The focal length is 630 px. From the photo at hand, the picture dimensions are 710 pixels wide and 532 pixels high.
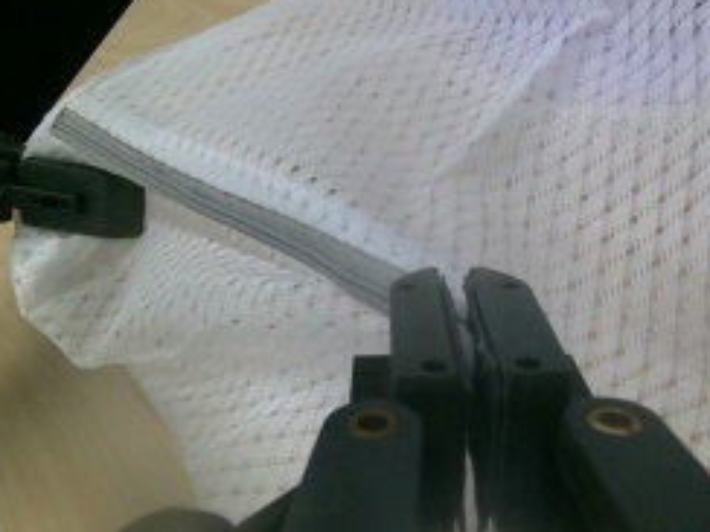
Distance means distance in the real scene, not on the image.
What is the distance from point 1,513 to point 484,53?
10.34 inches

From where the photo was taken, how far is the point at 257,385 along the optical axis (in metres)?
0.180

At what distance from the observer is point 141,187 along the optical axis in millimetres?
198

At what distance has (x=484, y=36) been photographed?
0.197 m

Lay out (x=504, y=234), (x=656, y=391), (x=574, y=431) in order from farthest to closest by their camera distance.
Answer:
1. (x=504, y=234)
2. (x=656, y=391)
3. (x=574, y=431)

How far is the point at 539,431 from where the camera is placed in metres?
0.074

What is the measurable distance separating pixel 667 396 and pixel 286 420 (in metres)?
0.095

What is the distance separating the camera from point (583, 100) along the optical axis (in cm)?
16.5

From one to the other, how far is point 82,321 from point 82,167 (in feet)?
0.161

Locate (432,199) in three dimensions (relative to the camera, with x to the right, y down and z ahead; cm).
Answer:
(2.2, -1.8, 17.5)

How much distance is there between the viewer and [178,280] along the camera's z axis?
0.627ft

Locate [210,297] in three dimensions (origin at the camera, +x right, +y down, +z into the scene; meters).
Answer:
(-0.041, 0.009, 0.186)

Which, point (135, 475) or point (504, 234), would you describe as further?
point (135, 475)

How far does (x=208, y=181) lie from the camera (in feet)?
0.546

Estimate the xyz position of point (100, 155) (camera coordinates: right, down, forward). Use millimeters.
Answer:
(-73, -32, 188)

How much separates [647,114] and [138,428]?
20.1 centimetres

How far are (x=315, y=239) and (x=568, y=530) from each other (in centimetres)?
9.1

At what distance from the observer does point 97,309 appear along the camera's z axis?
20.5 centimetres

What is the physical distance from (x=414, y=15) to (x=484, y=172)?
3.06 inches

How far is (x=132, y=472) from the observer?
229 millimetres

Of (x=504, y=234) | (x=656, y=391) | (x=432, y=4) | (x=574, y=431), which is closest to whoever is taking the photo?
(x=574, y=431)

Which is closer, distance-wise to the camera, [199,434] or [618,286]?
[618,286]

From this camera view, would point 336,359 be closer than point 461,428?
No
